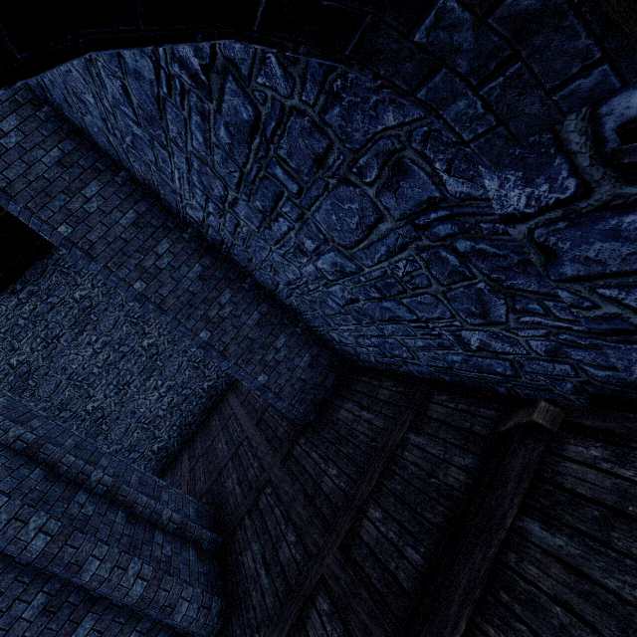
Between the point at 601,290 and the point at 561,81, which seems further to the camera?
the point at 601,290

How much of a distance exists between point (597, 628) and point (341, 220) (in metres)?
3.22

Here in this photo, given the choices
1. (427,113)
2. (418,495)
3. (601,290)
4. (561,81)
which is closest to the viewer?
(561,81)

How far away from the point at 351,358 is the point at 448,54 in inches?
248

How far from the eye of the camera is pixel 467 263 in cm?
241

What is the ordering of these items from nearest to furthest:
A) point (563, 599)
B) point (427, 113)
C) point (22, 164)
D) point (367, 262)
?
point (427, 113)
point (563, 599)
point (367, 262)
point (22, 164)

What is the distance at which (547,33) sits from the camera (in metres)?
0.98

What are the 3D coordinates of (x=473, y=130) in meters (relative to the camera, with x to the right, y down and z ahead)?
(0.66, -0.80, 1.36)

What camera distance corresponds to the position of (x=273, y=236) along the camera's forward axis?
4227mm

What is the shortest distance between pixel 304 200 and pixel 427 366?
3018 millimetres

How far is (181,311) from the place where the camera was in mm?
6262

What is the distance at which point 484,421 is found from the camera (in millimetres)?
3871

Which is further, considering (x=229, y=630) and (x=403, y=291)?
(x=229, y=630)

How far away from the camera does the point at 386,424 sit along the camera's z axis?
521cm

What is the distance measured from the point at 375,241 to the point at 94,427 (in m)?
16.4

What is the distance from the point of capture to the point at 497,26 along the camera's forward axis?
3.30ft

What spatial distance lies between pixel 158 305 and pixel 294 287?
274 cm

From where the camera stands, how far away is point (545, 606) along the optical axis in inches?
80.0

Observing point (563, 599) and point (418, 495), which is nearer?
point (563, 599)

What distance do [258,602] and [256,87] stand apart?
6408mm

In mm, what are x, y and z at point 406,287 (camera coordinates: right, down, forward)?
(891, -317, 3223)

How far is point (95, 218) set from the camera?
5.77 m

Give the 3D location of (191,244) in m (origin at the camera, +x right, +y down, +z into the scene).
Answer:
(-2.54, -1.48, 6.37)
